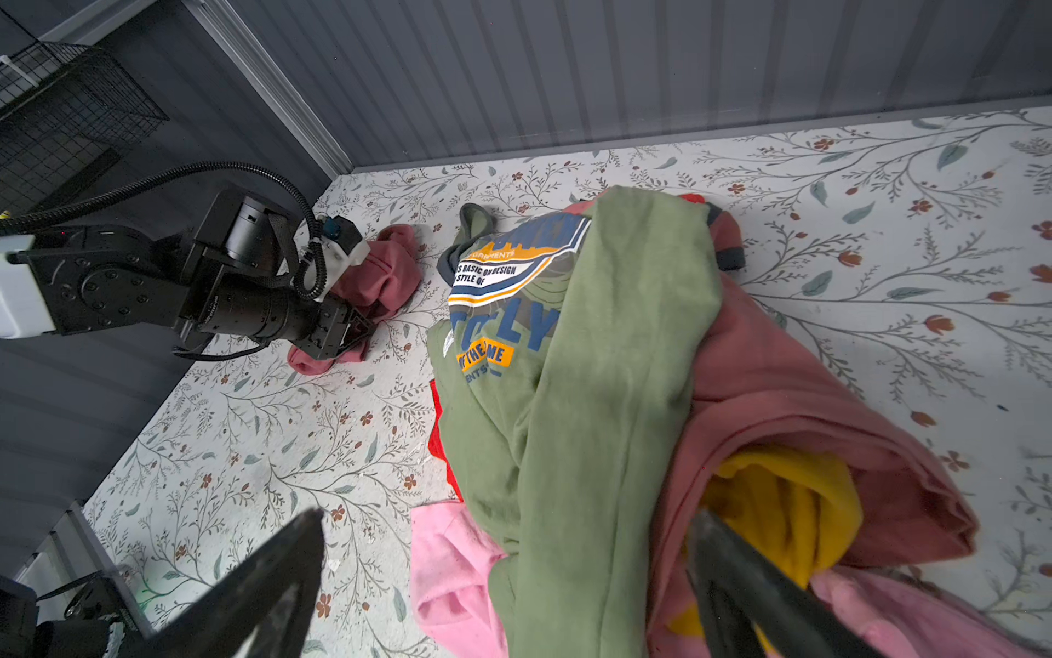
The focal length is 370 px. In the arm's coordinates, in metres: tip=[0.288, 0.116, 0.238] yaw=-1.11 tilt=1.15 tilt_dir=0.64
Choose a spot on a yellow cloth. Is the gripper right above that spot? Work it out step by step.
Yellow cloth: pixel (785, 500)
Where the gripper would land: (576, 567)
Offset right in the picture: about 0.101 m
Offset up in the picture: about 0.028 m
Picture right, in the arm's axes = (cos(yaw), sin(yaw)) = (cos(-1.11), sin(-1.11)) = (0.445, -0.896)
Picture up, in the arm's axes = (-sin(yaw), cos(yaw)) = (0.896, 0.445)
Move = offset right * picture right + offset up * picture up = 0.101 * (0.445, -0.896) + 0.028 * (0.896, 0.445) = (0.070, -0.078) m
Target = tip + move = (0.288, 0.116) + (0.070, -0.078) = (0.358, 0.038) m
Distance to move = sqrt(0.070^2 + (-0.078)^2) = 0.105 m
Lined up (within 0.02 m)? 0.105 >= 0.02, so no
